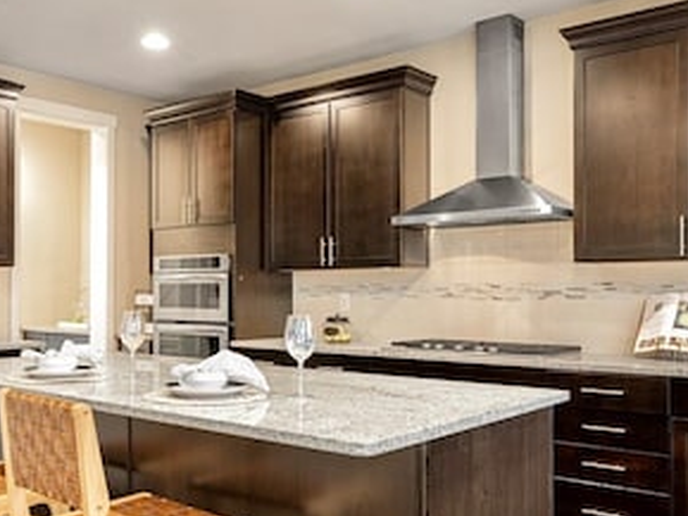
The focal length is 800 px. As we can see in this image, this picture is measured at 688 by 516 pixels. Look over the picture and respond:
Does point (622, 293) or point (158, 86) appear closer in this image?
point (622, 293)

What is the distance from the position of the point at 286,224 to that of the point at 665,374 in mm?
2518

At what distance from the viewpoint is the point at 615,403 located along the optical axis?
3.59m

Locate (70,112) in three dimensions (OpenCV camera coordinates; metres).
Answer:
(-1.92, -1.01, 5.47)

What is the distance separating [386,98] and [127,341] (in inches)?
103

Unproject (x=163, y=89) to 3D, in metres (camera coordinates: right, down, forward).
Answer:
(-1.32, -1.22, 5.75)

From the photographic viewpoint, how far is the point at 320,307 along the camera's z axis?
5419 mm

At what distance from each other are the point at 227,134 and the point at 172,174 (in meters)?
0.58

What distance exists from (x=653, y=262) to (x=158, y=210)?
3.18m

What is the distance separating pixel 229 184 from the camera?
5.12 metres

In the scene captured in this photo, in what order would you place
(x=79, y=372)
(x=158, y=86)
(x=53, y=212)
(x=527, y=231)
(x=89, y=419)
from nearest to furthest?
(x=89, y=419), (x=79, y=372), (x=527, y=231), (x=158, y=86), (x=53, y=212)

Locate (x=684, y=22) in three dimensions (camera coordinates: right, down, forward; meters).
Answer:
(1.48, -1.04, 3.81)

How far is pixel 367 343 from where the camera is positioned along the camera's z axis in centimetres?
507

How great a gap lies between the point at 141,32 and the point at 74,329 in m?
2.69

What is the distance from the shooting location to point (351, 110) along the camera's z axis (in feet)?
16.2

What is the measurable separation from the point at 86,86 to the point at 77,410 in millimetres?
4312

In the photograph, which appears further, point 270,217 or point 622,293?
point 270,217

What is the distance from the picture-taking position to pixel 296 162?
16.9 feet

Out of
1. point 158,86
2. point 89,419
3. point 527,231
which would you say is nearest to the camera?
point 89,419

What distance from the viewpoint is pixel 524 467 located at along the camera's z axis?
2.34 meters

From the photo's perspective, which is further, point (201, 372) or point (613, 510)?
point (613, 510)

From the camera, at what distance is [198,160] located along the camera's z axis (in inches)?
209

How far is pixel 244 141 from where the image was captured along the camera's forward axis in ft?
17.0
